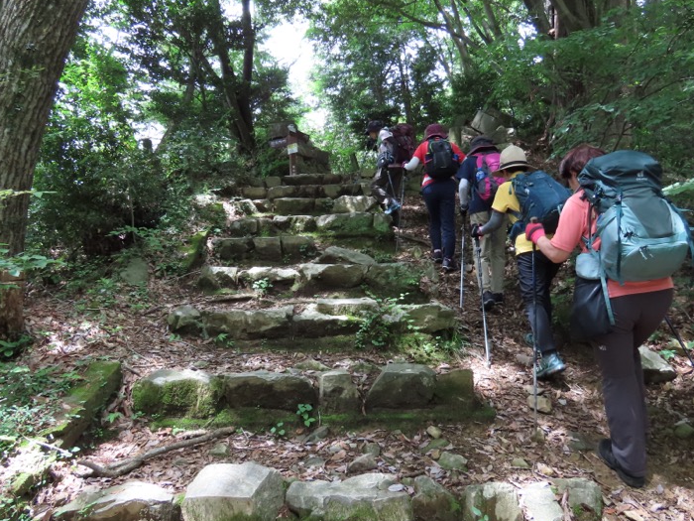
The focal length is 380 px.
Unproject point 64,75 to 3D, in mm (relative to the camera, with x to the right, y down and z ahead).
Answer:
(-4673, -3064, 6502)

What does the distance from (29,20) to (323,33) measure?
8.75 metres

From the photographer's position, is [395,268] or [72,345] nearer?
[72,345]

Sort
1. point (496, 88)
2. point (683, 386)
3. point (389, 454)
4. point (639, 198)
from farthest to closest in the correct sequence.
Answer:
point (496, 88), point (683, 386), point (389, 454), point (639, 198)

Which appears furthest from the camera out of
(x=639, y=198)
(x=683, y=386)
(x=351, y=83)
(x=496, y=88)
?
(x=351, y=83)

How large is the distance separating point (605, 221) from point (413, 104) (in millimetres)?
10584

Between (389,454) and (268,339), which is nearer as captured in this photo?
(389,454)

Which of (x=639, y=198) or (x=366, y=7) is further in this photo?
(x=366, y=7)

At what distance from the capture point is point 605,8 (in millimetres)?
6136

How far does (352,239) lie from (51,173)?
4.01 meters

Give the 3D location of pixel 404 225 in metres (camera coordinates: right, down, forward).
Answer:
(1.06, -0.64, 7.05)

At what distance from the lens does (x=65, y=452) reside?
2372 millimetres

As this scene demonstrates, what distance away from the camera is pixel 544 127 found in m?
8.73

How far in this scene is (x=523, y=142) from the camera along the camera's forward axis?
29.9ft

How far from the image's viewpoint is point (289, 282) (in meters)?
4.77

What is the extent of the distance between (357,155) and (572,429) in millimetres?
13303

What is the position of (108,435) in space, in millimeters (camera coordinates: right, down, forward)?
(-1676, 1230, 2761)

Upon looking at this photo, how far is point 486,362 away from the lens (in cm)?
370

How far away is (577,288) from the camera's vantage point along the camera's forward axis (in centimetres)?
257

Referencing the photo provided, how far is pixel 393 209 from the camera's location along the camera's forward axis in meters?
6.66

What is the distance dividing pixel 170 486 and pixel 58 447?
2.41 ft

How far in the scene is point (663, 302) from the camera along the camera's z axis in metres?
2.28

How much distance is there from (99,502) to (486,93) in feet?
35.1
